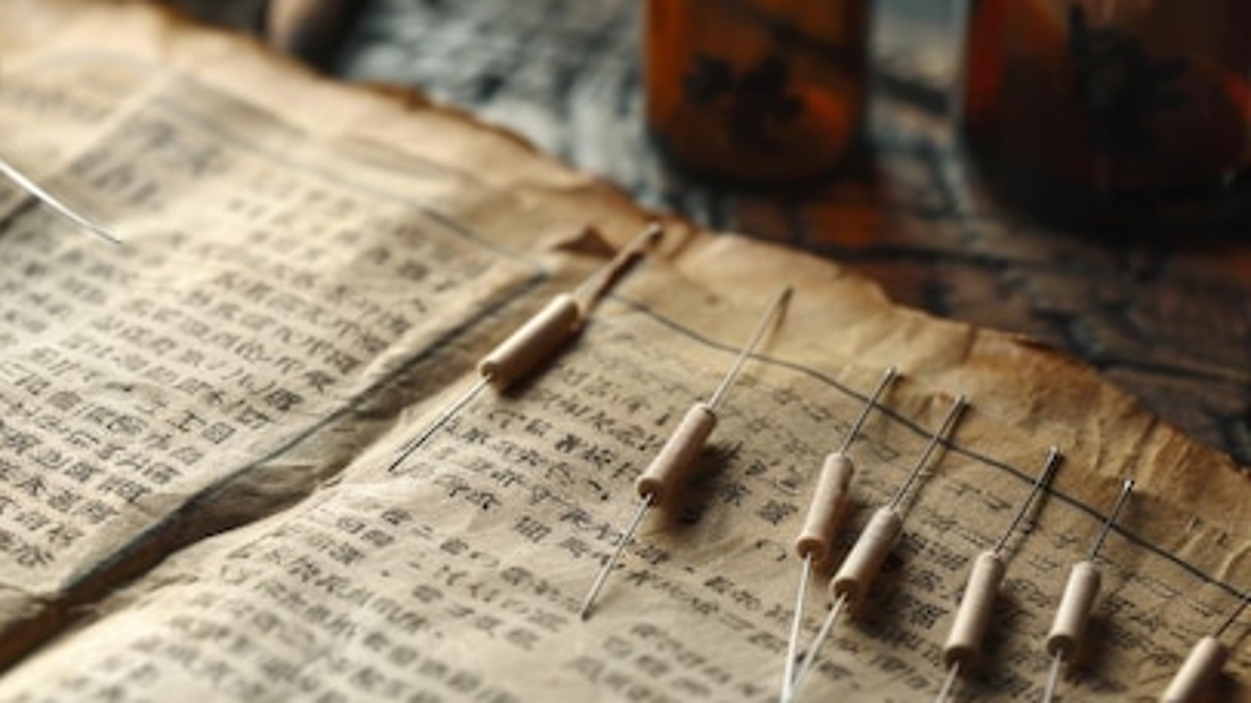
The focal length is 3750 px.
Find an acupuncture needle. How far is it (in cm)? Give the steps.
Pixel: (824, 522)
Opposite edges: (778, 701), (885, 368)
Span in pixels = √((885 - 778)² + (701 - 368)²) = 350 px
True span ≈ 4.6 cm
Distance = focal length · true span / span in pixels = 3750 · 4.6 / 350 = 49.3 cm
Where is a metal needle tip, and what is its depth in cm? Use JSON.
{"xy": [38, 192], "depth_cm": 56.2}
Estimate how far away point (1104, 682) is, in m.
0.469
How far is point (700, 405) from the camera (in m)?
0.512
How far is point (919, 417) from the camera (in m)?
0.511
